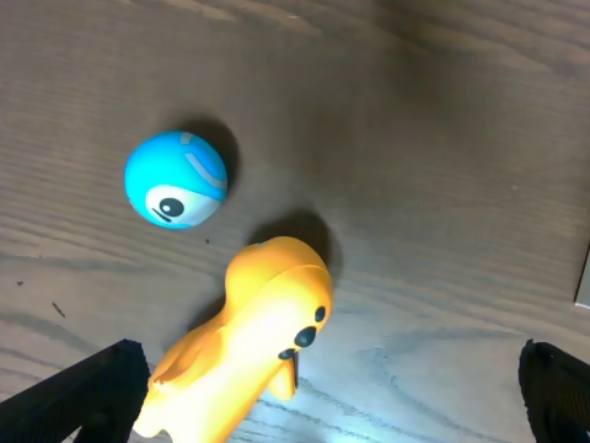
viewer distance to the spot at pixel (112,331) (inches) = 11.4
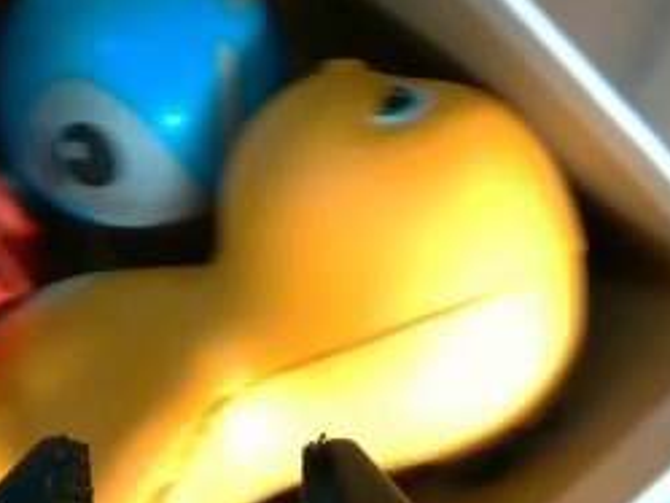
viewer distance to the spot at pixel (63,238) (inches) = 6.5
